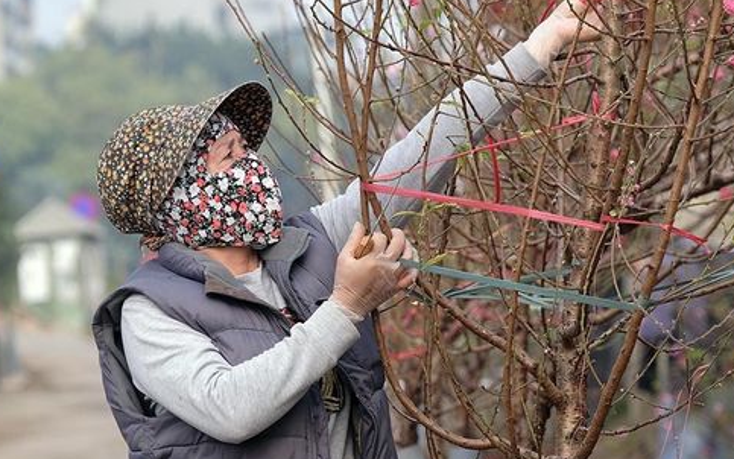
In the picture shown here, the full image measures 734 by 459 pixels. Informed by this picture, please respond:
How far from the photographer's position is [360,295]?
333cm

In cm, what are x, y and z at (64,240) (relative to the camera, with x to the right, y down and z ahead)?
(-932, 35, 6058)

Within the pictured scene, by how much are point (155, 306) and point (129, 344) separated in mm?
82

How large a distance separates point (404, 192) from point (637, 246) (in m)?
1.68

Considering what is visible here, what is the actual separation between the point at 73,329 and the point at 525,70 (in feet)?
225

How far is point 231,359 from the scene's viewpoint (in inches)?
136

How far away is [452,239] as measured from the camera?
4.92 meters

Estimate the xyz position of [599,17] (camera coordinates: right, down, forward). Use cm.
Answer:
(41, -37, 343)

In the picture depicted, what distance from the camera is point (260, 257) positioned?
3.65m

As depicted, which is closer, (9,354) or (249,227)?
(249,227)

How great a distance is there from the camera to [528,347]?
5222mm

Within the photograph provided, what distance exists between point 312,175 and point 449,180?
89 centimetres

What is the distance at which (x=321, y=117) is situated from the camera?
12.2 feet

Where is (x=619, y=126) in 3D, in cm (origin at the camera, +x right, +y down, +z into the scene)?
(46, -19, 355)

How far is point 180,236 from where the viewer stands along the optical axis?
3.62 meters

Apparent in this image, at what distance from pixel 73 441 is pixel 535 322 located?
19541 millimetres

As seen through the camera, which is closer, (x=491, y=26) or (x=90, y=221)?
(x=491, y=26)

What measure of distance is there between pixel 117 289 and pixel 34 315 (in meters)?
71.5

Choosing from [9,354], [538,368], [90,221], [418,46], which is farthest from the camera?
[90,221]

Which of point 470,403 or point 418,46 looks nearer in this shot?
point 470,403

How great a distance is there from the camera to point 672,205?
124 inches

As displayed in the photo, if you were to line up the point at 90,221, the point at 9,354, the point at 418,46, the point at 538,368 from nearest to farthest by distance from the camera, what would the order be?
the point at 538,368 < the point at 418,46 < the point at 9,354 < the point at 90,221

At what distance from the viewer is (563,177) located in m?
3.80
